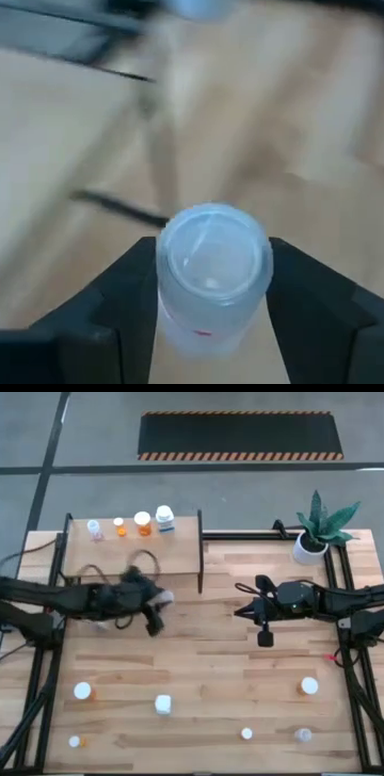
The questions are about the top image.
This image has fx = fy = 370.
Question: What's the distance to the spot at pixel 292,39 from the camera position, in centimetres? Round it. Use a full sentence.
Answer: In camera coordinates, the spot at pixel 292,39 has a depth of 48 centimetres.

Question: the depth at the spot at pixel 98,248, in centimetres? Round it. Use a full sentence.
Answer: The z-distance from the camera to the spot at pixel 98,248 is 31 centimetres.

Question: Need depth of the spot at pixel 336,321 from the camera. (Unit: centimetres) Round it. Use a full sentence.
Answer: In camera coordinates, the spot at pixel 336,321 has a depth of 7 centimetres.

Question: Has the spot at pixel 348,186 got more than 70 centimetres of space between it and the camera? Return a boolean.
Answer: False

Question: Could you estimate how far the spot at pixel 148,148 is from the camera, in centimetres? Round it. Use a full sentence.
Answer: The camera is separated from the spot at pixel 148,148 by 37 centimetres.

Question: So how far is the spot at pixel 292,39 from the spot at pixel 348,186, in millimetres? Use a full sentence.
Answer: The distance from the spot at pixel 292,39 to the spot at pixel 348,186 is 243 millimetres.

